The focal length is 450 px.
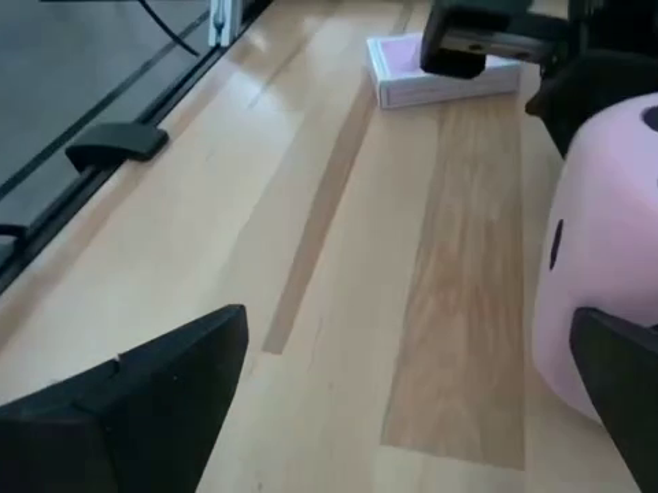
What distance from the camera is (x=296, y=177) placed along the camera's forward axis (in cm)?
24.9

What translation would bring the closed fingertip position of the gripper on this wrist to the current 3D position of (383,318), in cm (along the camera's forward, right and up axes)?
(7.1, 0.1, -1.0)

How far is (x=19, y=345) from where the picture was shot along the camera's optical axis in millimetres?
197

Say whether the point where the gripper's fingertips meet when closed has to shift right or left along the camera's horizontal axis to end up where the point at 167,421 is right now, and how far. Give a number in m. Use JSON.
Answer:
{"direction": "left", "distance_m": 0.047}

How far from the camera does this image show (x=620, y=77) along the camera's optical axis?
163 mm

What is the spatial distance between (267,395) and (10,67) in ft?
9.79

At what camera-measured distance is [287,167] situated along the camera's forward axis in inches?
10.08

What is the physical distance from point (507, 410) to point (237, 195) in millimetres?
168

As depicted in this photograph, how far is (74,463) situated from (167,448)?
21mm

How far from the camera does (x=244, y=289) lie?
199mm

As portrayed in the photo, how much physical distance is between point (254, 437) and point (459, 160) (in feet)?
0.56

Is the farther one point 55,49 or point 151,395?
point 55,49

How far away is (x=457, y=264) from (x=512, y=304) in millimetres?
29

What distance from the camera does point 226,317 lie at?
100 mm

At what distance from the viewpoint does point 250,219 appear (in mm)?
230

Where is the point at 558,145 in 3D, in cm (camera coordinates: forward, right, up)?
(20.2, 10.9, 4.8)

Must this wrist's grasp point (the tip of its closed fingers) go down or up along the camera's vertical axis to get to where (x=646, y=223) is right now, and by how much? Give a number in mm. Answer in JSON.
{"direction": "up", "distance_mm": 24}

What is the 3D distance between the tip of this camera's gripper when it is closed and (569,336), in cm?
4.3

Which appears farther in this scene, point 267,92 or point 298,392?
point 267,92

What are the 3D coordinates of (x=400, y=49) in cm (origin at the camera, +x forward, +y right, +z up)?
(29.6, 4.9, 13.2)

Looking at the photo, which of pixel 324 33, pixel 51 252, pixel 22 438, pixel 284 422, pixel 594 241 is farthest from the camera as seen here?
pixel 324 33

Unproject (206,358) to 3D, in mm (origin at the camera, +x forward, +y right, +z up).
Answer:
(88, -23, -21)

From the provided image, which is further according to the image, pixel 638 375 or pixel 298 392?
pixel 298 392

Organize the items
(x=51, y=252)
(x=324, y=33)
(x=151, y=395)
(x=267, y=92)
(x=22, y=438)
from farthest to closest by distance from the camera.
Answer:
(x=324, y=33) > (x=267, y=92) > (x=51, y=252) > (x=151, y=395) > (x=22, y=438)

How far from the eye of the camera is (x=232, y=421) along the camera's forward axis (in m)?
0.16

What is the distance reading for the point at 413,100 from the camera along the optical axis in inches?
10.97

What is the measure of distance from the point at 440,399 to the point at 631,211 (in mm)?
90
